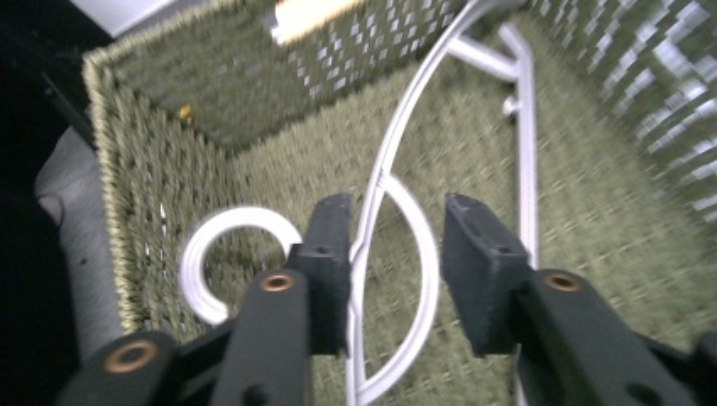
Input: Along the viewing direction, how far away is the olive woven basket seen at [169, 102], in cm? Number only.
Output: 23.0
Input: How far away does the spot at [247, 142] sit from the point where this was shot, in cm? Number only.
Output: 28.7
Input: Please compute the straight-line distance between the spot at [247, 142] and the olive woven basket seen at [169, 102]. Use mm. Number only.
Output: 68
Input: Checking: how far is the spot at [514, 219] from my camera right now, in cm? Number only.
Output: 22.1
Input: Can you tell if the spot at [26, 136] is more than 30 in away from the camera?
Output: yes
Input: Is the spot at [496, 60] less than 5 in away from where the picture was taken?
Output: no
